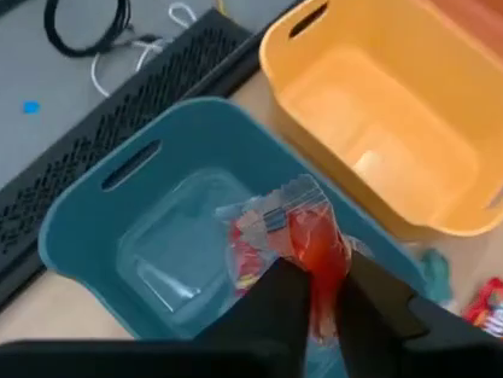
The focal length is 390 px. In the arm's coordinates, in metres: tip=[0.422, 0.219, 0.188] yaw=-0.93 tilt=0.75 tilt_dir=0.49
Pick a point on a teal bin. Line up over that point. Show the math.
Teal bin: pixel (94, 231)
Where the gripper would land: (271, 317)
Offset right in the image ~ -0.118 m
Offset up in the image ~ 0.048 m
Image right, in the arm's axes = (cos(yaw), sin(yaw)) = (cos(-0.93), sin(-0.93)) = (0.598, -0.802)
Image up, in the arm's axes = (-sin(yaw), cos(yaw)) = (0.802, 0.598)
Move = offset right * image right + offset up * image up = -0.118 * (0.598, -0.802) + 0.048 * (0.802, 0.598) = (-0.032, 0.123) m
Goal = tip + move = (0.422, 0.219) + (-0.032, 0.123) = (0.390, 0.342) m
Distance to move = sqrt((-0.032)**2 + 0.123**2) = 0.127 m
Already lined up (within 0.02 m)? 0.127 >= 0.02, so no
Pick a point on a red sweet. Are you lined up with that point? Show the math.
Red sweet: pixel (306, 242)
Where the gripper would land: (271, 317)
Offset right in the image ~ -0.009 m (measured parallel to the ground, though from here the point appears right of the landing spot)
Offset up in the image ~ -0.001 m
Image right, in the arm's axes = (cos(yaw), sin(yaw)) = (cos(-0.93), sin(-0.93)) = (0.598, -0.802)
Image up, in the arm's axes = (-sin(yaw), cos(yaw)) = (0.802, 0.598)
Move = offset right * image right + offset up * image up = -0.009 * (0.598, -0.802) + (-0.001) * (0.802, 0.598) = (-0.006, 0.007) m
Goal = tip + move = (0.422, 0.219) + (-0.006, 0.007) = (0.416, 0.226) m
Distance to move = sqrt((-0.006)**2 + 0.007**2) = 0.009 m
Lined up (within 0.02 m)? 0.009 < 0.02, so yes
